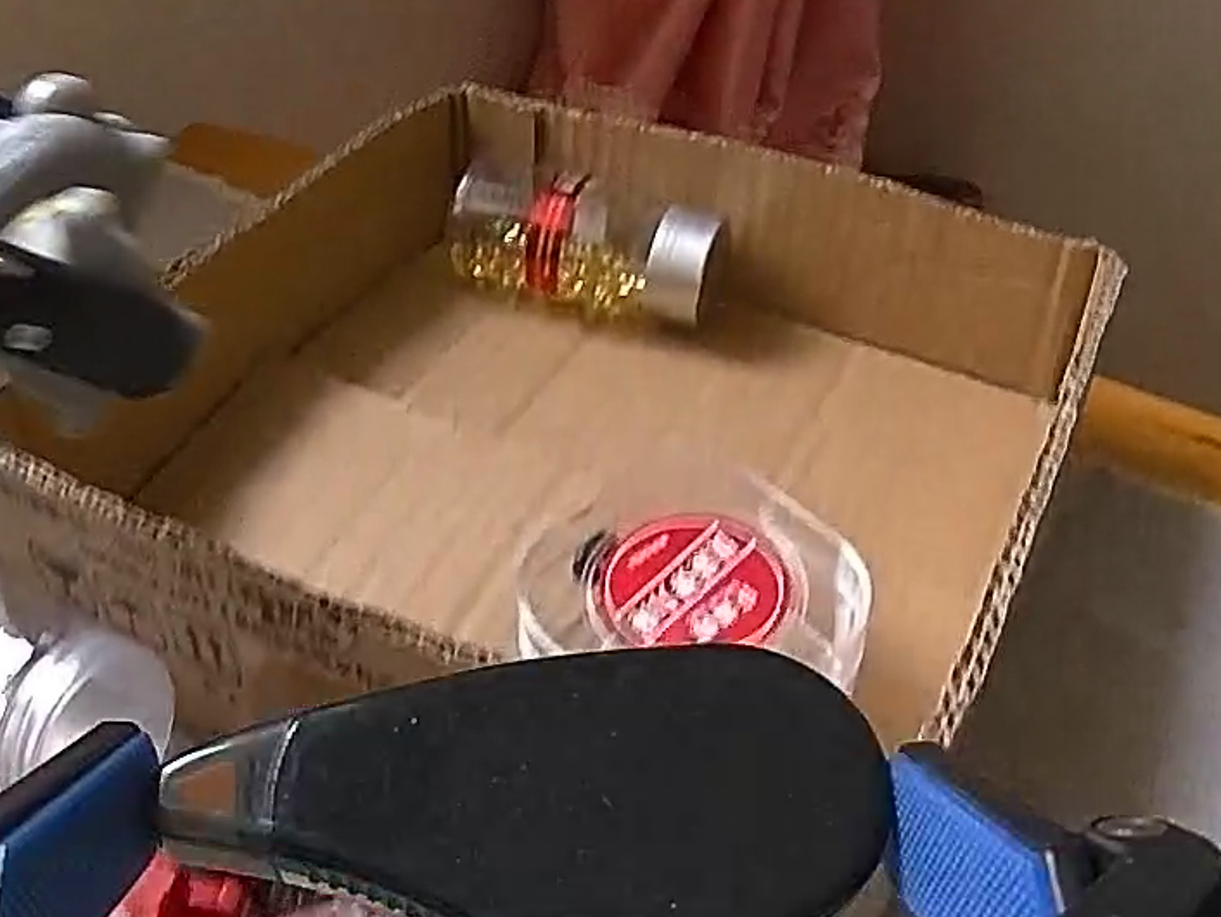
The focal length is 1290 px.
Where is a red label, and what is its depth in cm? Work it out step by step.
Location: (685, 580)
Edges: (588, 583), (794, 576)
Size in pixels = sqrt((794 - 588)^2 + (583 - 576)^2) = 206 px
True size ≈ 4.8 cm
Distance from the camera = focal length * true size / size in pixels = 1290 * 4.8 / 206 = 30.1 cm
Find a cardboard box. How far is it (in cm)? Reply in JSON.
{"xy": [310, 525], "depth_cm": 36.6}
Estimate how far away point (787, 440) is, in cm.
40.0
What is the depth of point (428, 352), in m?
0.435
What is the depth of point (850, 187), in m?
0.412
